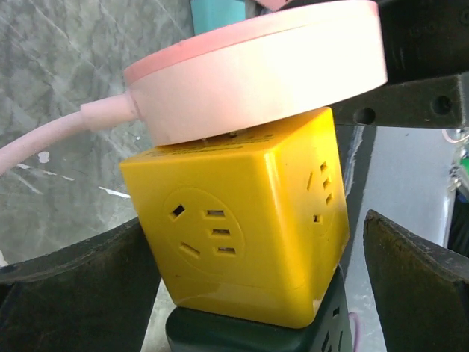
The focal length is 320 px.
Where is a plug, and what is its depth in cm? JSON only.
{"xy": [237, 193], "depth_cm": 8.6}
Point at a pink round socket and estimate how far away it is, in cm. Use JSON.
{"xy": [295, 18], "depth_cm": 8.3}
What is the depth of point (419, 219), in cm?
65.0
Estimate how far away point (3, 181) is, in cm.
18.6
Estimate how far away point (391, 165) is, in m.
0.541
